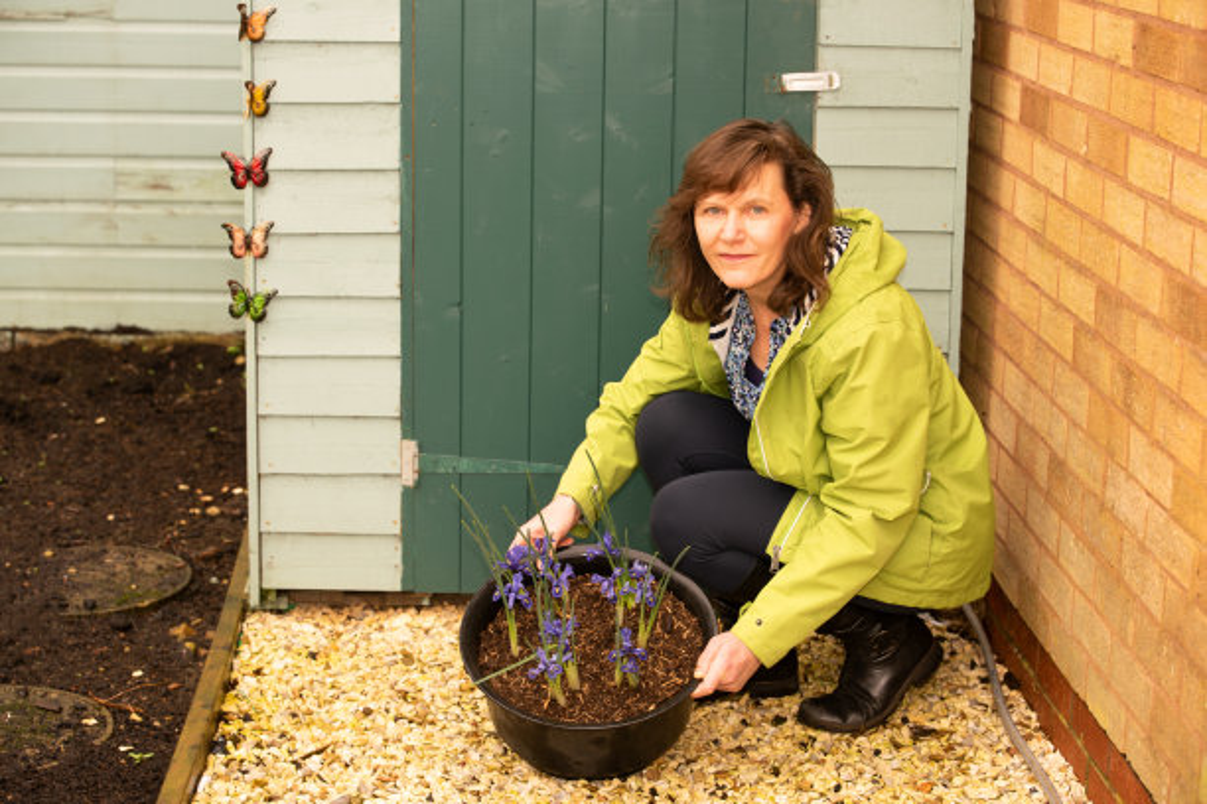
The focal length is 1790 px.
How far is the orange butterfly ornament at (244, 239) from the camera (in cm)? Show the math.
Edge pixels: (221, 227), (273, 227)
Actual size ≈ 12.8 cm
Size in the image = 273 − 221 = 52 px
Depth = focal length × actual size / size in the image = 1790 × 12.8 / 52 = 440.6 cm
